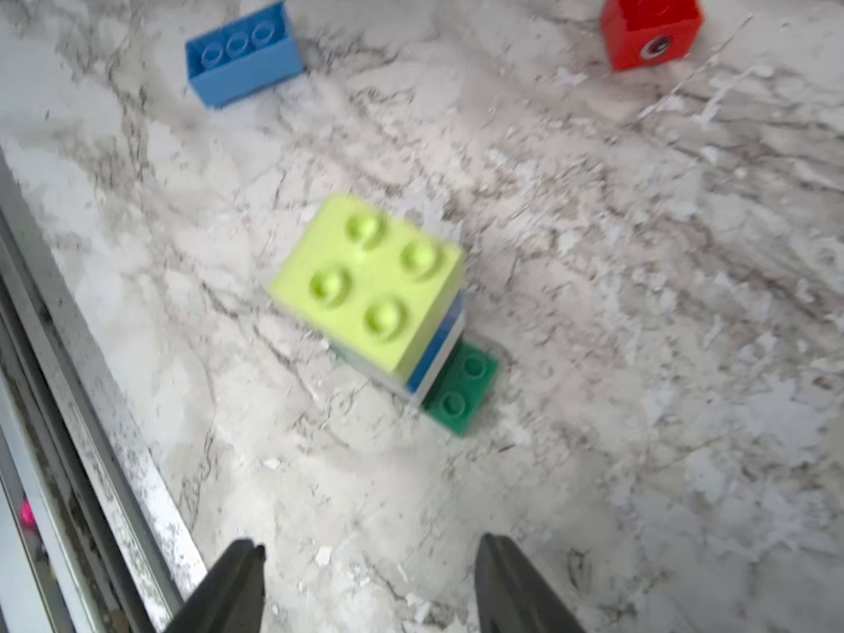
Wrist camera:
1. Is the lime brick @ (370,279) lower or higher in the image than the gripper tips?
higher
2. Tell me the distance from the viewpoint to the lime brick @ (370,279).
10.6 centimeters
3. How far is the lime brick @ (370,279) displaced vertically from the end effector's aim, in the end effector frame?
4.9 centimeters up
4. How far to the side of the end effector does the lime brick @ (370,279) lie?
0.2 centimeters right
